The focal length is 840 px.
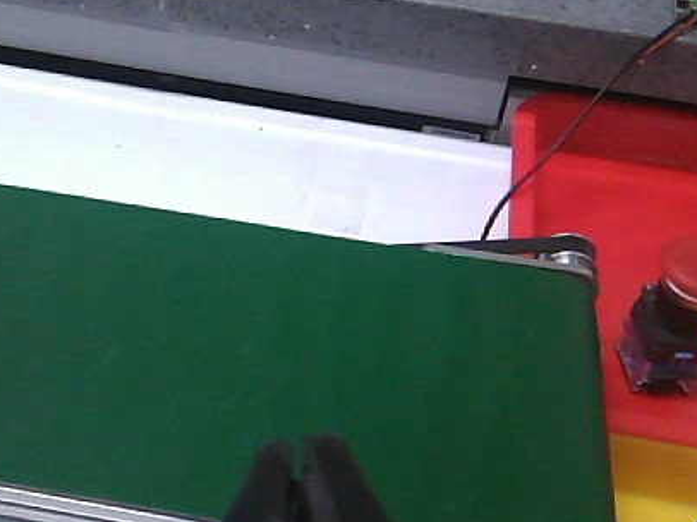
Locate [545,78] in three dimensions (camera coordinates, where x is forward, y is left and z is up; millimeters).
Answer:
(516, -117, 109)

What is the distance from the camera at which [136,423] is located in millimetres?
309

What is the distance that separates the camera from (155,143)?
54.4 cm

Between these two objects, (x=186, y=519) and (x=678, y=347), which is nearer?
(x=186, y=519)

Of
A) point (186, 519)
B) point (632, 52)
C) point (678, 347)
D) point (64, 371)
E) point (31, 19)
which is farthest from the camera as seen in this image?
point (31, 19)

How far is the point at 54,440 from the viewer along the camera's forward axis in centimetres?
30.1

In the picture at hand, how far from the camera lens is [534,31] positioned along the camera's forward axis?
1.626 feet

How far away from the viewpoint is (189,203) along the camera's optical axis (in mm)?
506

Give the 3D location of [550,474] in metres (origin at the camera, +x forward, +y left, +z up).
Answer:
(0.311, -0.073, -0.077)

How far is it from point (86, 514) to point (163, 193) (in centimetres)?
25.8

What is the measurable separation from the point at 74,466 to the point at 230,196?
247mm

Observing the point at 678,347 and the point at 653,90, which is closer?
the point at 678,347

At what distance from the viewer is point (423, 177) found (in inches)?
21.15

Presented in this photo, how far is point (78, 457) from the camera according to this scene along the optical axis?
11.71 inches

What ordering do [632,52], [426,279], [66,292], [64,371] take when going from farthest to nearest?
1. [632,52]
2. [426,279]
3. [66,292]
4. [64,371]

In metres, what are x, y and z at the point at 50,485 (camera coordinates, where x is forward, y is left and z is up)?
(0.289, 0.104, -0.078)

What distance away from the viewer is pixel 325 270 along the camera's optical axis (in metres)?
0.372

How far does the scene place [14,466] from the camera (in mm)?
293

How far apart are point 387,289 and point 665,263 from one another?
0.126 m

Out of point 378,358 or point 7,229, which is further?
point 7,229

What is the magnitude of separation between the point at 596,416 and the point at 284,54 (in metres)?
0.319

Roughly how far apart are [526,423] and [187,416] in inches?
5.05

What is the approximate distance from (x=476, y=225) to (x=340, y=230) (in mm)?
81
